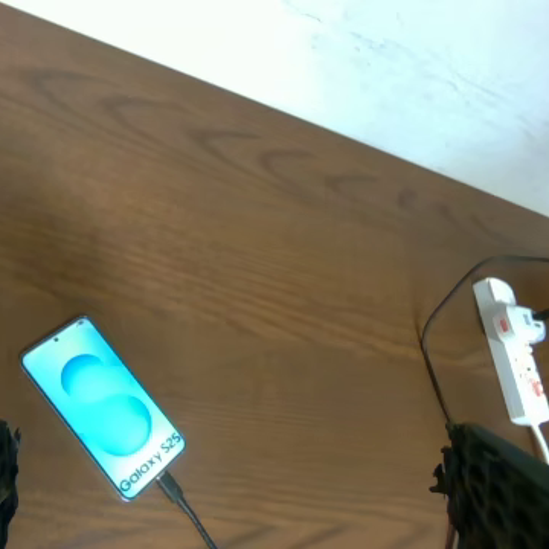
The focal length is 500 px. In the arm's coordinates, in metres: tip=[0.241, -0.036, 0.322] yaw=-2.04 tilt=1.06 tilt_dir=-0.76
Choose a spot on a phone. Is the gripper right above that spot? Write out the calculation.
Phone: pixel (131, 441)
Going straight down, the gripper lands at: (15, 531)
Gap right in the picture ~ 0.074 m
Gap up in the picture ~ 0.068 m
Picture right, in the arm's axes = (cos(yaw), sin(yaw)) = (cos(-2.04), sin(-2.04)) = (-0.452, -0.892)
Picture up, in the arm's axes = (-sin(yaw), cos(yaw)) = (0.892, -0.452)
Move = gap right * picture right + gap up * picture up = 0.074 * (-0.452, -0.892) + 0.068 * (0.892, -0.452) = (0.027, -0.097) m
New position = tip + move = (0.241, -0.036) + (0.027, -0.097) = (0.268, -0.133) m
Distance to move = sqrt(0.027**2 + (-0.097)**2) = 0.101 m
Lined up (within 0.02 m)? 0.101 >= 0.02, so no
